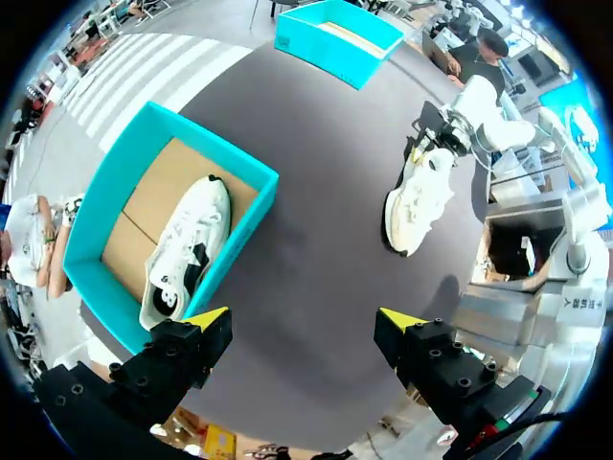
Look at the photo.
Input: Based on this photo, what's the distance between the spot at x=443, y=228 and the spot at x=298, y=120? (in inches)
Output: Roughly 19.3 in.
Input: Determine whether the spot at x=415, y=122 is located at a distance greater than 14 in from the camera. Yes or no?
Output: Yes.
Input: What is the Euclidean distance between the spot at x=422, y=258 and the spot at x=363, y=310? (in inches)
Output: Roughly 8.3 in.
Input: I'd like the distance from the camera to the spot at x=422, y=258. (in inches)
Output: Roughly 18.3 in.
